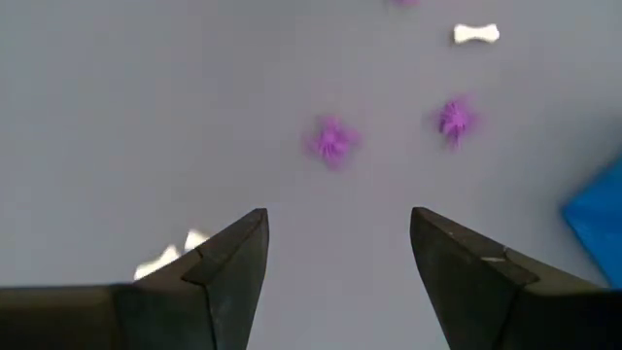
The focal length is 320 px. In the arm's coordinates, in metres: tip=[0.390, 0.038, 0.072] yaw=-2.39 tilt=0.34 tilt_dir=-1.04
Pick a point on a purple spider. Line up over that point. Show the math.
Purple spider: at (333, 141)
Where the gripper would land: (318, 203)
Error right in the picture ≈ 0.008 m
Error up in the picture ≈ 0.036 m
Picture right, in the arm's axes = (cos(yaw), sin(yaw)) = (cos(-2.39), sin(-2.39)) = (-0.731, -0.683)
Picture up, in the arm's axes = (-sin(yaw), cos(yaw)) = (0.683, -0.731)
Move = error right × picture right + error up × picture up = 0.008 × (-0.731, -0.683) + 0.036 × (0.683, -0.731) = (0.019, -0.032) m
Target = tip + move = (0.390, 0.038) + (0.019, -0.032) = (0.409, 0.006) m
Distance to move = √(0.019² + (-0.032)²) = 0.037 m
Lined up before the move (within 0.02 m)? 0.037 ≥ 0.02, so no
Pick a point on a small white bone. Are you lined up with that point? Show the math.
Small white bone: at (467, 33)
Where the gripper would land: (318, 203)
Error right in the picture ≈ 0.085 m
Error up in the picture ≈ 0.098 m
Picture right, in the arm's axes = (cos(yaw), sin(yaw)) = (cos(-2.39), sin(-2.39)) = (-0.731, -0.683)
Picture up, in the arm's axes = (-sin(yaw), cos(yaw)) = (0.683, -0.731)
Move = error right × picture right + error up × picture up = 0.085 × (-0.731, -0.683) + 0.098 × (0.683, -0.731) = (0.005, -0.130) m
Target = tip + move = (0.390, 0.038) + (0.005, -0.130) = (0.395, -0.092) m
Distance to move = √(0.005² + (-0.130)²) = 0.130 m
Lined up (within 0.02 m)? 0.130 ≥ 0.02, so no
